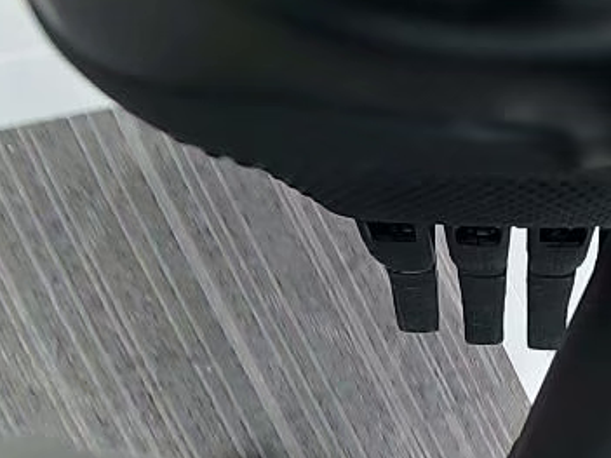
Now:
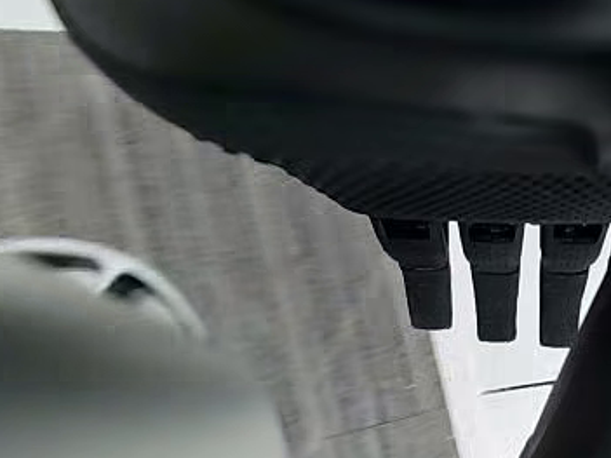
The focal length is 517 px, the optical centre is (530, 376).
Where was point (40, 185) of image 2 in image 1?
[112, 245]
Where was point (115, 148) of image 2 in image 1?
[168, 197]
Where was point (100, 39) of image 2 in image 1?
on the gripper
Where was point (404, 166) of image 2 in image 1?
on the gripper
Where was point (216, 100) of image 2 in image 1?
on the gripper
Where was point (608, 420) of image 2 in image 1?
on the gripper
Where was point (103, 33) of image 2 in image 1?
on the gripper
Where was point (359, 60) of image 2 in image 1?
on the gripper
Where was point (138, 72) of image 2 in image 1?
on the gripper
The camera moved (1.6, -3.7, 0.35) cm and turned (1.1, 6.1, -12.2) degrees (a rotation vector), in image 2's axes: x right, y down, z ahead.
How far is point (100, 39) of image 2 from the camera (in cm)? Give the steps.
Match in image 1: it moves with the camera, so can't triangulate
Estimated depth ≈ 4.8 cm
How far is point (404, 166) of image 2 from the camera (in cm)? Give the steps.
Match in image 1: it moves with the camera, so can't triangulate
Estimated depth ≈ 6.3 cm
